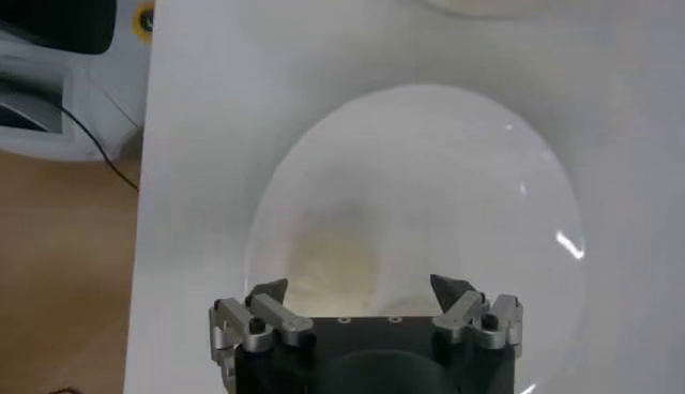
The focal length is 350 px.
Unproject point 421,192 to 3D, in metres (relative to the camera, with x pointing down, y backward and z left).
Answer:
(-0.010, -0.321, -0.069)

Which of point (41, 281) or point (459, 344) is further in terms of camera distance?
point (41, 281)

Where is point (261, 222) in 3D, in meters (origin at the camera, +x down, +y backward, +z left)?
(0.014, -0.275, 0.065)

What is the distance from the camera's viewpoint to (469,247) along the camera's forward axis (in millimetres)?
331

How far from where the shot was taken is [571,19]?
352 mm

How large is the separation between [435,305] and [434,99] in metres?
0.185

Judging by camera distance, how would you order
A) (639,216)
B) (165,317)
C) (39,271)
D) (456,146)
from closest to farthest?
(165,317) → (456,146) → (639,216) → (39,271)

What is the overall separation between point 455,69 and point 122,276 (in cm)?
101.4

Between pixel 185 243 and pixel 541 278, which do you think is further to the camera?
pixel 541 278

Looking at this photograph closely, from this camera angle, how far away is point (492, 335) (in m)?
0.147

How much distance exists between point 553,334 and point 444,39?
29.9cm

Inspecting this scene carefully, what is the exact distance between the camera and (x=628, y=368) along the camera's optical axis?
0.379 metres

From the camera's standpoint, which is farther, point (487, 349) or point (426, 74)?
point (426, 74)

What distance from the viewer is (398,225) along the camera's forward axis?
0.318 meters

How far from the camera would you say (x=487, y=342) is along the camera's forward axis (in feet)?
0.483

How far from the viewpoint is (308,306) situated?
29.9 centimetres

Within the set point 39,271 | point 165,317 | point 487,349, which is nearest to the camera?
point 487,349

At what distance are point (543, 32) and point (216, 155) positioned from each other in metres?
0.334

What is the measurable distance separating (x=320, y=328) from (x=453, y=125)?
223 millimetres

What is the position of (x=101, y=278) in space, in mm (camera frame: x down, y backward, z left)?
(206, -954, 667)

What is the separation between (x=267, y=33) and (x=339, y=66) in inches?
2.63

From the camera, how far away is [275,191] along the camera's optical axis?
0.277 meters

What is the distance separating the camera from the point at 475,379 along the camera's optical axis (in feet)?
0.430
